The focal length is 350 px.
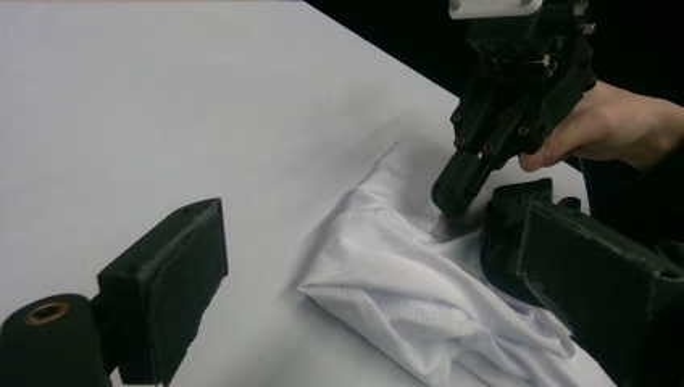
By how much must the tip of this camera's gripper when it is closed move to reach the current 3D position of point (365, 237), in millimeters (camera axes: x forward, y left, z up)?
(73, -3, -16)

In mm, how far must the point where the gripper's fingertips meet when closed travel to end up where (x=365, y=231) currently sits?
77

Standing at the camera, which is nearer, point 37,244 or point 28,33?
point 37,244

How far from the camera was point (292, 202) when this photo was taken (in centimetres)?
22.5

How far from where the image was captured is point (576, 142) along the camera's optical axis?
23.8cm

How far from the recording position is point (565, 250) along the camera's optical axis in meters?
0.079

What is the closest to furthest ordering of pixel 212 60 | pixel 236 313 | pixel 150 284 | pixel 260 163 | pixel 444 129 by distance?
pixel 150 284, pixel 236 313, pixel 260 163, pixel 212 60, pixel 444 129

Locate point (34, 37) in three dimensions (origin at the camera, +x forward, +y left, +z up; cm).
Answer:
(25.0, 22.1, 11.2)

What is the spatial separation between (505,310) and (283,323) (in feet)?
0.366

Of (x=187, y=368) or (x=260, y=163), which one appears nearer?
(x=187, y=368)

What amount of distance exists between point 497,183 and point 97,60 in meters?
0.359

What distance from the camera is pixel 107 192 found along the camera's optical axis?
178 mm

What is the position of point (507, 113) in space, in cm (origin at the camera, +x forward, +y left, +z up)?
(22.3, -10.6, 5.1)

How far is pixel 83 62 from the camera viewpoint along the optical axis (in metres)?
0.250

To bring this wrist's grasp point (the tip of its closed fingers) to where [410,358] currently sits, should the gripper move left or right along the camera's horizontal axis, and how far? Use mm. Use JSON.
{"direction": "right", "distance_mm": 21}

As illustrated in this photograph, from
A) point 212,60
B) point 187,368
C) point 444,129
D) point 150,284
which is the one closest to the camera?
point 150,284

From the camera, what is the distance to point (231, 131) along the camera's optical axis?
25.1 cm

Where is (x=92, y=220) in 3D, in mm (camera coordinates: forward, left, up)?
(165, 118, -12)

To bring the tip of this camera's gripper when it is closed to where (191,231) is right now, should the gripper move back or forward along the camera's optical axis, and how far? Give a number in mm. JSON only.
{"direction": "back", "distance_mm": 36}

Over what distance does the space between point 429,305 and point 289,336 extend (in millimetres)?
68

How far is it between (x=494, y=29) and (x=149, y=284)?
23.4 centimetres

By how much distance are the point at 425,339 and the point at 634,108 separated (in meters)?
0.228

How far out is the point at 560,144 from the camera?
0.770 ft

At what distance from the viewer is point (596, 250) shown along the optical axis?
7.1 centimetres

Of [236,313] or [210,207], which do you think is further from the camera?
[236,313]

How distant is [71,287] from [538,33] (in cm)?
26.6

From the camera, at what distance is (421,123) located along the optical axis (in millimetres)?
386
